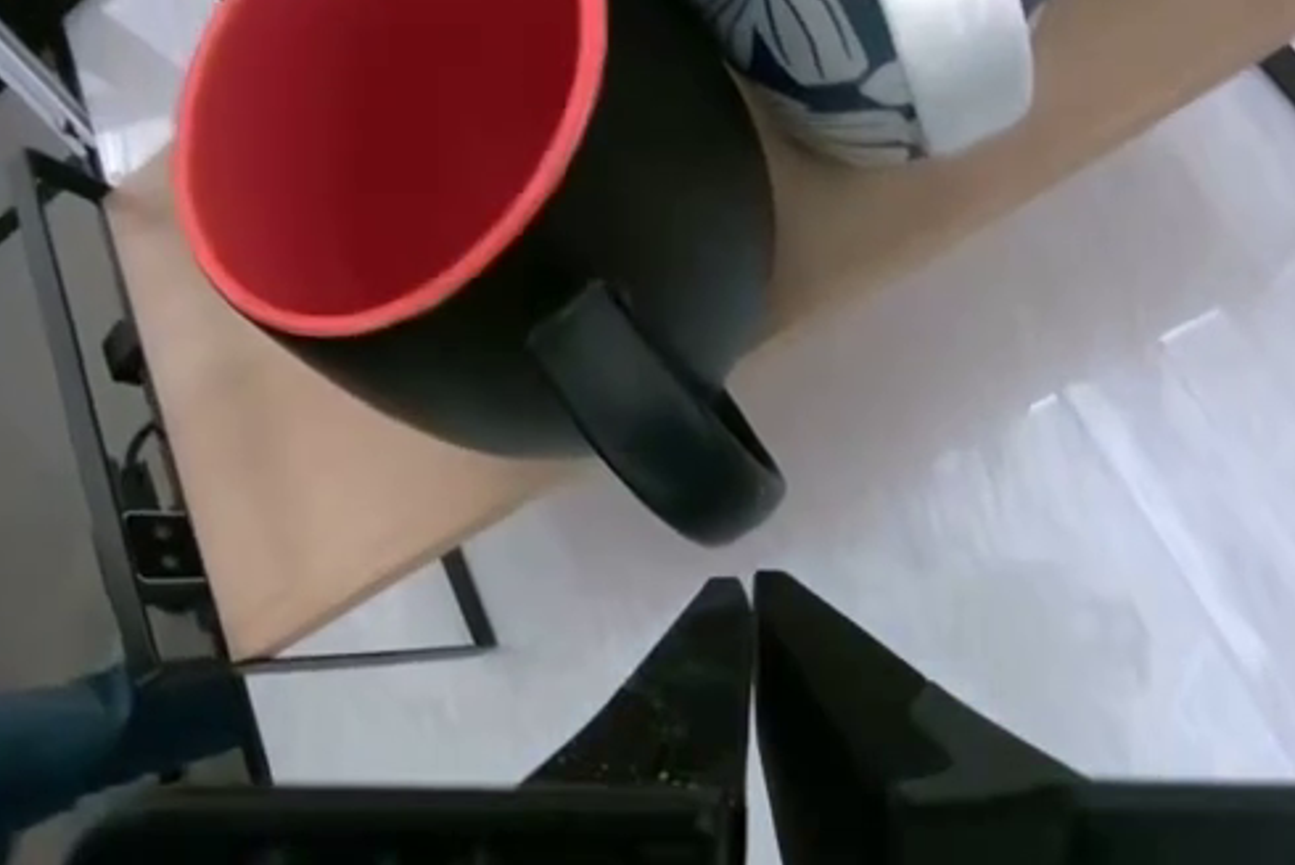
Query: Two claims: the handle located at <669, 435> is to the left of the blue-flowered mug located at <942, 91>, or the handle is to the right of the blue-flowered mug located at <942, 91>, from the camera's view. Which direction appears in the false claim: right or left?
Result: Right
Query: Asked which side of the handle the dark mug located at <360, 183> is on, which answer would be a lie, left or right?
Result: Right
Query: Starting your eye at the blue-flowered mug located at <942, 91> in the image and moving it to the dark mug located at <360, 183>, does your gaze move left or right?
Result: Left
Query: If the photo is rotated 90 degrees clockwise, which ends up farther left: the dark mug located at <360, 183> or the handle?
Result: The handle
